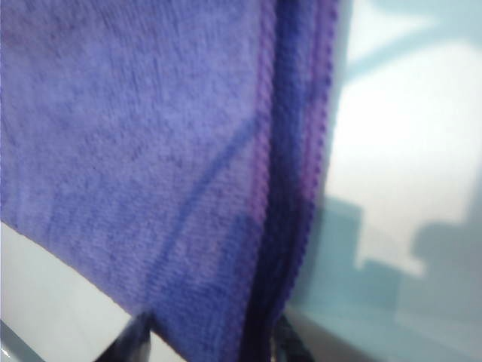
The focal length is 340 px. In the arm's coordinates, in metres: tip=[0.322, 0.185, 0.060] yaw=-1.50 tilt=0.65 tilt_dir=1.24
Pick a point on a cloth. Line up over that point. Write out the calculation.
Cloth: pixel (163, 122)
Spot straight below the gripper: (238, 292)
Gap right in the image ≈ -0.035 m
Gap up in the image ≈ 0.049 m
Image right, in the arm's axes = (cos(yaw), sin(yaw)) = (cos(-1.50), sin(-1.50)) = (0.071, -0.997)
Image up, in the arm's axes = (-sin(yaw), cos(yaw)) = (0.997, 0.071)
Move = gap right * image right + gap up * image up = -0.035 * (0.071, -0.997) + 0.049 * (0.997, 0.071) = (0.046, 0.038) m
New position = tip + move = (0.322, 0.185) + (0.046, 0.038) = (0.368, 0.223) m
Length of the move = sqrt(0.046^2 + 0.038^2) = 0.060 m
Lined up to begin with (within 0.02 m)? 0.060 >= 0.02, so no
